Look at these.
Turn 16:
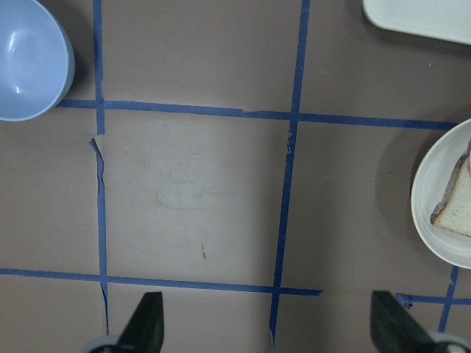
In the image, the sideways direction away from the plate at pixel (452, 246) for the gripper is left.
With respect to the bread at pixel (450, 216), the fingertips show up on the left side of the frame.
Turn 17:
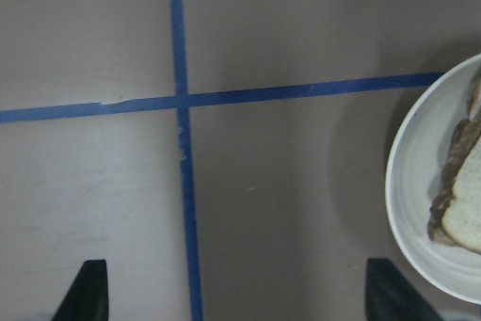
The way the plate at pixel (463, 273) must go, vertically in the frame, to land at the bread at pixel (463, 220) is up.
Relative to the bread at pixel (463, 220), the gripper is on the left.
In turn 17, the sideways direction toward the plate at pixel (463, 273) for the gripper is right.
